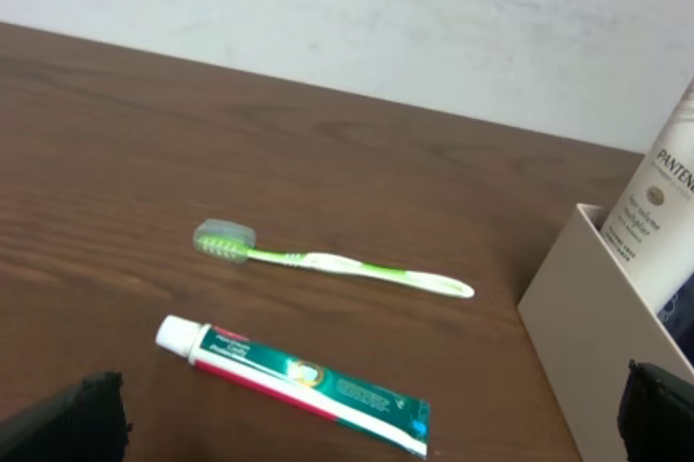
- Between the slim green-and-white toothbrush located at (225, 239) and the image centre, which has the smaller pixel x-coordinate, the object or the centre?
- the object
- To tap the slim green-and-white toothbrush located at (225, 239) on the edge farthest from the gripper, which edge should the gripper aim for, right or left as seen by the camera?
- left
